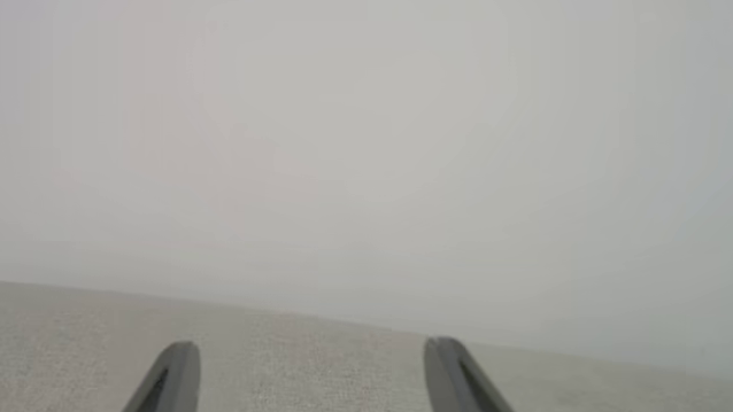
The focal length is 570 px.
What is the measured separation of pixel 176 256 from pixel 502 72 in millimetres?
397

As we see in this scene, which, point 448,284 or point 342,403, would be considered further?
point 448,284

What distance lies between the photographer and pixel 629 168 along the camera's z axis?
26.41 inches

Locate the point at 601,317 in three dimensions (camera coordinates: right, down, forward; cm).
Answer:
(29.9, 14.3, 73.7)

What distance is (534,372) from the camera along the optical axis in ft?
1.519

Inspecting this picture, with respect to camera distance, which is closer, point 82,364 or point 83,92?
point 82,364

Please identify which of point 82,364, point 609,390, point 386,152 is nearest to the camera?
point 82,364

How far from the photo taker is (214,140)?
1.910 ft

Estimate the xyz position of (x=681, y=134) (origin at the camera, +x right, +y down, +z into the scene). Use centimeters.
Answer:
(34.8, -7.7, 66.5)

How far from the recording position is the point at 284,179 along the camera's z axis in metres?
0.608

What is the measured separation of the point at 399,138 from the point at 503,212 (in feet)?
0.506

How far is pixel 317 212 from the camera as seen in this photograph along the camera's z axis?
0.626 meters

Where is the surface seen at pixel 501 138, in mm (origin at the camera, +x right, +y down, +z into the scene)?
(143, -72, 632)

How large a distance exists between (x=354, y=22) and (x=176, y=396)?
51.9 centimetres

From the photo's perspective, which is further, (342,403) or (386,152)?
(386,152)

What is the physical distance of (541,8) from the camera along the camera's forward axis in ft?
1.932

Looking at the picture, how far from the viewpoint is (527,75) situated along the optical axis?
61.2 cm

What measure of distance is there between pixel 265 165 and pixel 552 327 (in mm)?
415

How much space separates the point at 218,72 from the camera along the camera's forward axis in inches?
22.03

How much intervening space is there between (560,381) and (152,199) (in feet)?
1.423

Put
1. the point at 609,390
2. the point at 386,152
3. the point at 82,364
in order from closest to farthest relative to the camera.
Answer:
the point at 82,364, the point at 609,390, the point at 386,152

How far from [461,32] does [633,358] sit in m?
0.492

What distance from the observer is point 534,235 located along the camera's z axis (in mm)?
682
